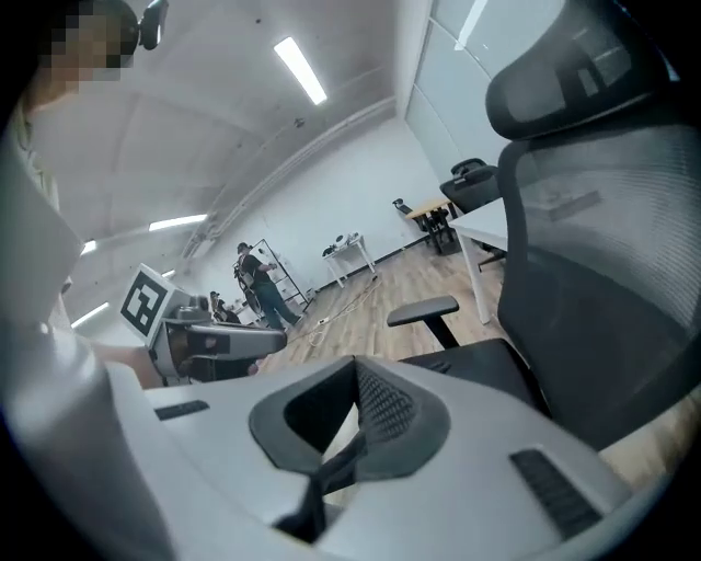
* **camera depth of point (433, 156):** 7.9 feet
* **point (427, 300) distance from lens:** 1.8 feet
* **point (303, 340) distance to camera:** 7.6 feet
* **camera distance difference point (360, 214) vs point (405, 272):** 2.8 feet
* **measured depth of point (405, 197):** 10.3 feet
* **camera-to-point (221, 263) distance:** 14.6 feet
